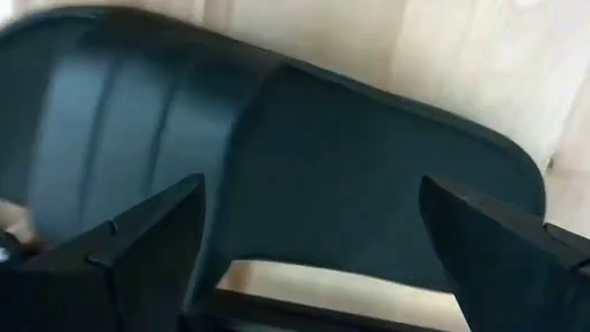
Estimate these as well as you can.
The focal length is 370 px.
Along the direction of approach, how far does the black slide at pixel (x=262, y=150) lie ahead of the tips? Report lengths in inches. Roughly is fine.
2 in
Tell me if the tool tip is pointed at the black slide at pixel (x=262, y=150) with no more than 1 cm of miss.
no
